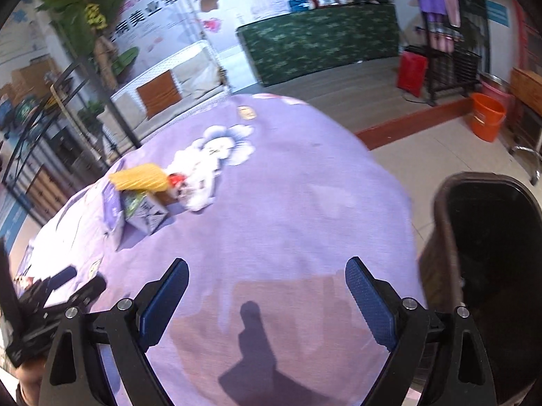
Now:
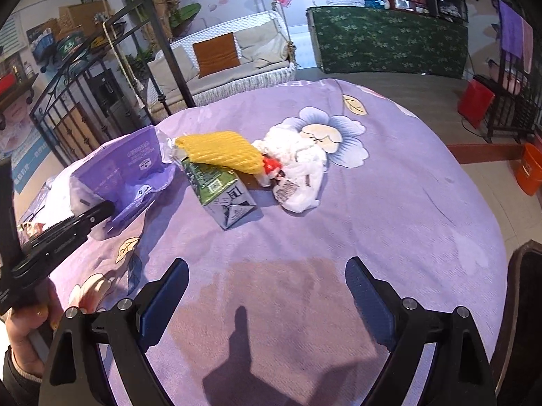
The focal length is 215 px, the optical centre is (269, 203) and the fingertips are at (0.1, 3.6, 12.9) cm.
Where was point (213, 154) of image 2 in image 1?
[130, 181]
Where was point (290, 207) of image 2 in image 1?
[190, 208]
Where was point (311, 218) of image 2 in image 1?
[207, 212]
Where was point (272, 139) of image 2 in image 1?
[177, 161]
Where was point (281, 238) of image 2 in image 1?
[184, 232]
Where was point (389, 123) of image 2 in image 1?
[274, 117]
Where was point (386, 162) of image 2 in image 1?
[267, 150]
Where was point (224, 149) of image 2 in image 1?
[139, 176]
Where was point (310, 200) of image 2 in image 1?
[205, 198]
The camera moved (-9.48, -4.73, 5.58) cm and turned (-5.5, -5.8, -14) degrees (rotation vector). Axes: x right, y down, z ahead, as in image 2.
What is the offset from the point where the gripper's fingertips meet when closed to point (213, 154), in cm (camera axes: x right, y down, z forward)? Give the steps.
Match in image 1: (130, 181)
Lens distortion: too large to triangulate
Estimated depth ≈ 21.1 cm
Right of the camera ≈ -5.7 cm
Down from the camera ≈ -5.1 cm
Offset = (right, down, depth) − fingertips = (-5.7, -5.1, 21.1) − (0.1, 3.6, 12.9) = (-5.8, -8.7, 8.2) cm
Between the fingers? no
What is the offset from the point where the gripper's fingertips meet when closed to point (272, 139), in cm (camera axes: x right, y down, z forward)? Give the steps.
Match in image 1: (177, 161)
Lens distortion: too large to triangulate
Estimated depth ≈ 27.3 cm
Right of the camera ≈ 0.5 cm
Down from the camera ≈ -8.4 cm
Offset = (right, down, depth) − fingertips = (0.5, -8.4, 27.3) − (0.1, 3.6, 12.9) = (0.4, -12.0, 14.4) cm
Between the fingers? no
